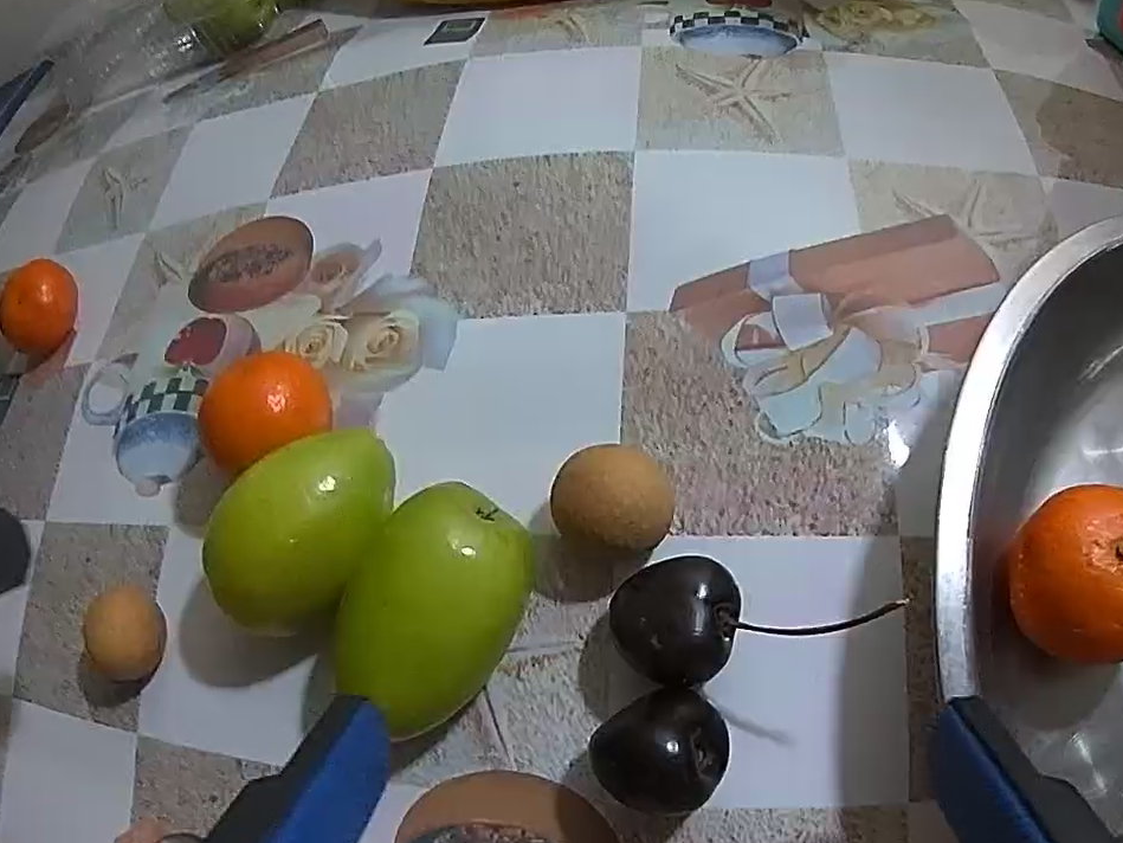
1. If the small dark round fruit at (658, 757) stays put and the orange at (1092, 570) is nudged sideways toward it, is the orange at (1092, 570) nudged right or left?
left
2. If the small dark round fruit at (658, 757) were shoved straight toward the orange at (1092, 570), which way would it slide in the camera's view, left or right?
right
